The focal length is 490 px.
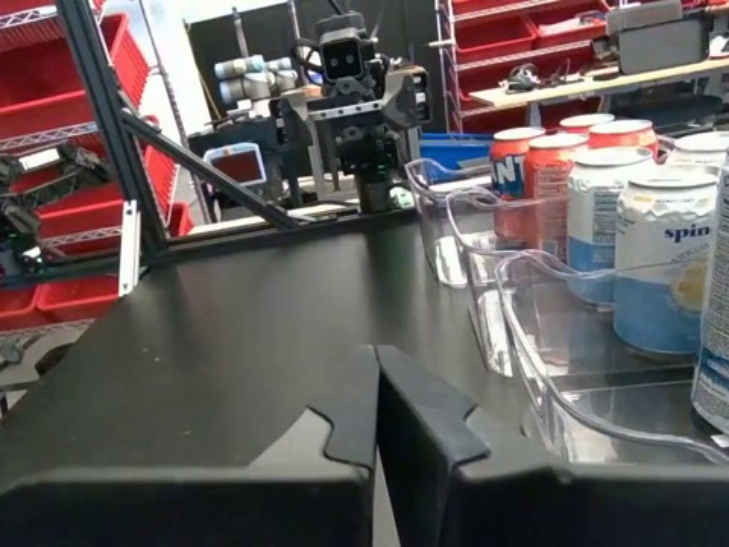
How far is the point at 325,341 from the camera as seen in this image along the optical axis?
465 mm

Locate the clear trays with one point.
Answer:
[553, 328]

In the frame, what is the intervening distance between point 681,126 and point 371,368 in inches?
120.29

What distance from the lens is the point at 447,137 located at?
3.025 metres

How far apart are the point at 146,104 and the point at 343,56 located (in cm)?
163.7

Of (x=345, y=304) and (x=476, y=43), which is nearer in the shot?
(x=345, y=304)

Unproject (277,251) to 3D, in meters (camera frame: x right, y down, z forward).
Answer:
(-0.132, -0.033, 0.730)

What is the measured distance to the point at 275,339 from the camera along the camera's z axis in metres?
0.482

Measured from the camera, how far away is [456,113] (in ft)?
11.820

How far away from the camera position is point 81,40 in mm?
633

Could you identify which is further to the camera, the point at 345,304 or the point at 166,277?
the point at 166,277

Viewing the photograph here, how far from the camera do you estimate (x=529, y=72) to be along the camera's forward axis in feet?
9.099

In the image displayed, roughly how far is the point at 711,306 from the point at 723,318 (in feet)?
0.035

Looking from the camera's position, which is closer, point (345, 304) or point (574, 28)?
point (345, 304)

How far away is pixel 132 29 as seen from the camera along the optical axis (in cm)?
185.1

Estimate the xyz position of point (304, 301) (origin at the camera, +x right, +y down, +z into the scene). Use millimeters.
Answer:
(-69, 32, 555)

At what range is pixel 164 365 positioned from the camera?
46.3 centimetres

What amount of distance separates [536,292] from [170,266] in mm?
591
